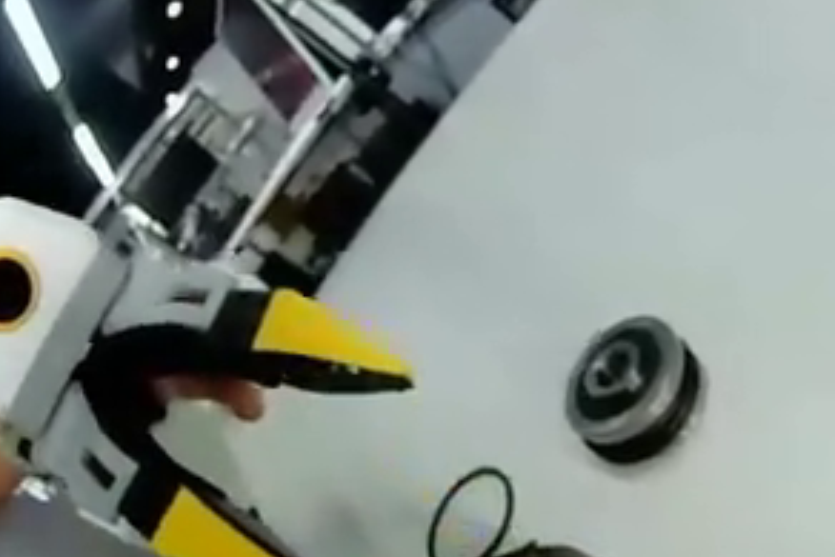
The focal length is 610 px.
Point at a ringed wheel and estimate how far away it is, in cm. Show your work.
Pixel: (633, 389)
Edge pixels: (584, 440), (681, 343)
Size in pixels = √((681 − 584)² + (440 − 343)²) = 137 px
Real size ≈ 3.9 cm
Depth = focal length × real size / size in pixels = 610 × 3.9 / 137 = 17.4 cm
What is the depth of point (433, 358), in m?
0.32
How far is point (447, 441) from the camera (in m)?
0.26
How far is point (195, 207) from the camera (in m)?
3.36
